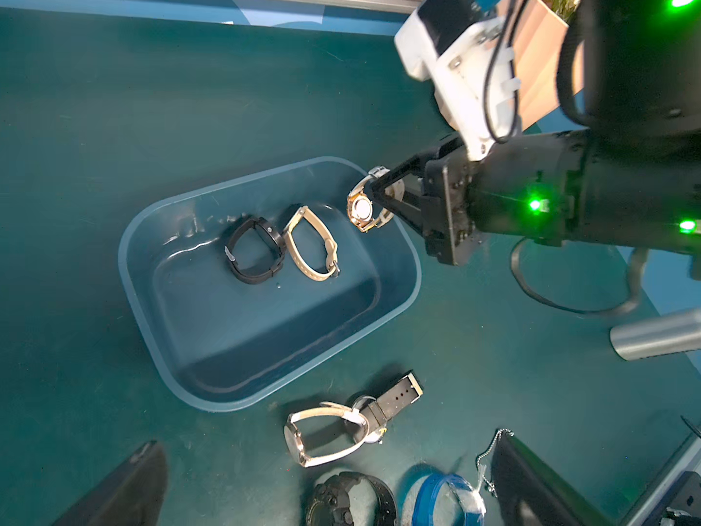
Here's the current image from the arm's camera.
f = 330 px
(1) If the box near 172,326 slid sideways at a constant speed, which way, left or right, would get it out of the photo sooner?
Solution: Left.
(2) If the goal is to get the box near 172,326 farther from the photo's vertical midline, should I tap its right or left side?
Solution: Right.
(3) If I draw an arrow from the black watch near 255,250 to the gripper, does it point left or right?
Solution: Right.
